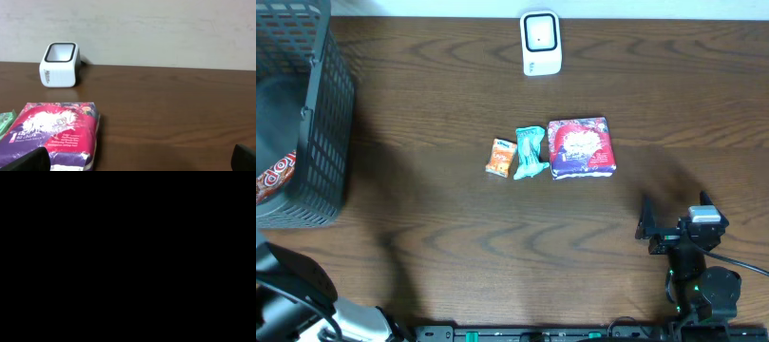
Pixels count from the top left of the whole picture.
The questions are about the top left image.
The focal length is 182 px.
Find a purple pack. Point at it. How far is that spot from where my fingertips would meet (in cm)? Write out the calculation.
Where the fingertips would meet: at (137, 163), depth ≈ 9.5 cm
Purple pack: at (52, 137), depth ≈ 24.3 cm
Forward = object depth - fingertip depth = 24.3 - 9.5 = 14.8 cm
Right of the fingertips ≈ -11.4 cm
Down from the fingertips ≈ 2.0 cm
Distance = √(forward² + right² + down²) = √(14.8² + (-11.4)² + 2.0²) = 18.8 cm
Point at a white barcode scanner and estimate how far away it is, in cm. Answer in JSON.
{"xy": [59, 64], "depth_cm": 45.1}
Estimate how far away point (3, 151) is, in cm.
23.1
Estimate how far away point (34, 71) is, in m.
0.558
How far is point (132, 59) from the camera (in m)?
0.597
